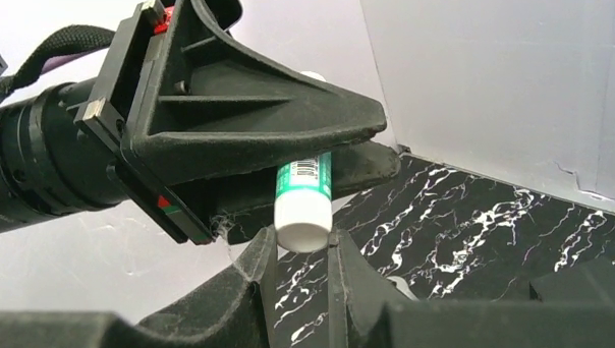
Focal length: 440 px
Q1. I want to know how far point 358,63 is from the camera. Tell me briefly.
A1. Around 83.2 cm.

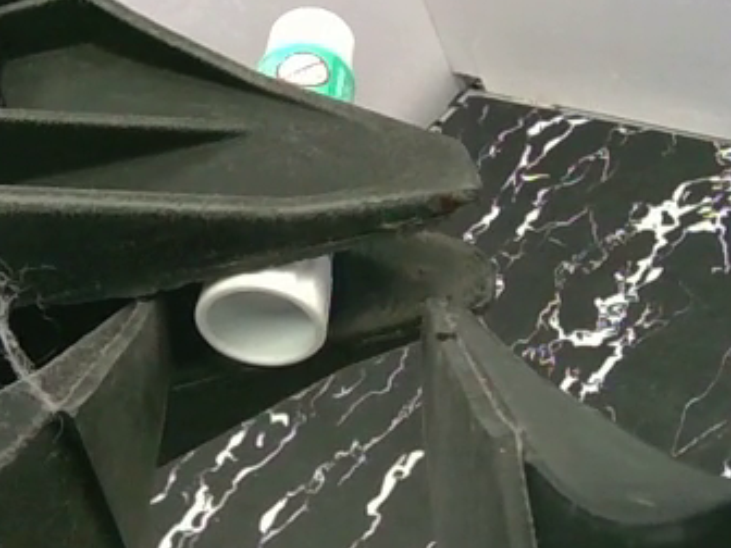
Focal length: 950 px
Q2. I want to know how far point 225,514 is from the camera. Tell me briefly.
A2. Around 63.3 cm.

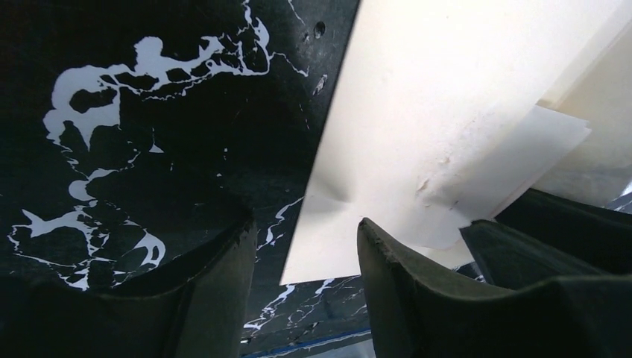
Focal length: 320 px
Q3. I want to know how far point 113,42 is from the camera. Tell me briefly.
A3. Around 7.5 cm.

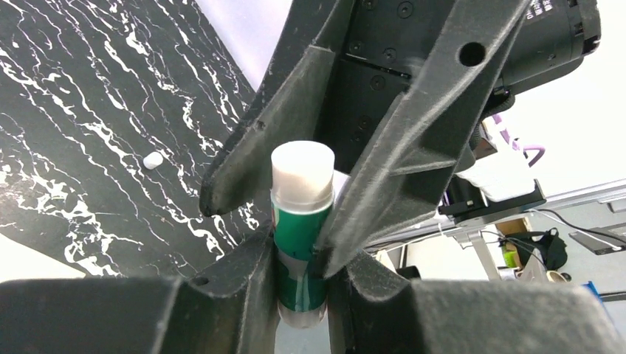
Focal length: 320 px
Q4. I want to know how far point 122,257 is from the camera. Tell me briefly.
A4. Around 40.8 cm.

